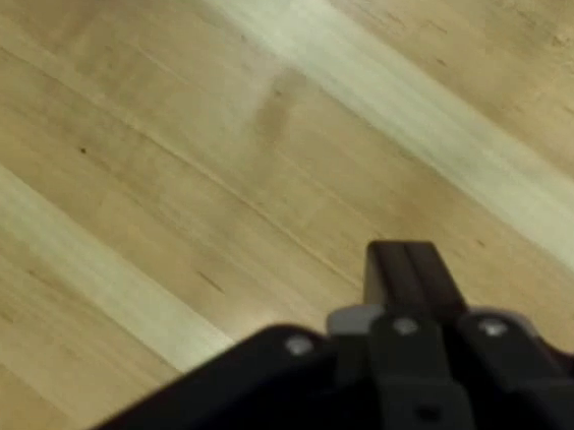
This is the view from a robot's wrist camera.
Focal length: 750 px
Determine the additional camera distance of point 554,93 over point 372,382. (Unit: cm)
Answer:
15.8
distance camera point 560,195
(Unit: cm)
Answer:
27.2
Guess how far point 383,32 is from the lens. (Unit: cm)
Answer:
27.2
How long would a straight line from point 554,93 to point 372,382 be, in cm?
Answer:
19.0
What's the camera's distance to point 265,303, in cm?
Answer:
30.5
Depth to point 229,342, please. (Unit: cm)
Answer:
31.2
How distant is point 229,342 from point 560,195, in cm?
Answer:
14.3
how far away is point 437,16 from the camera in this shot
(Unit: cm)
Answer:
26.8
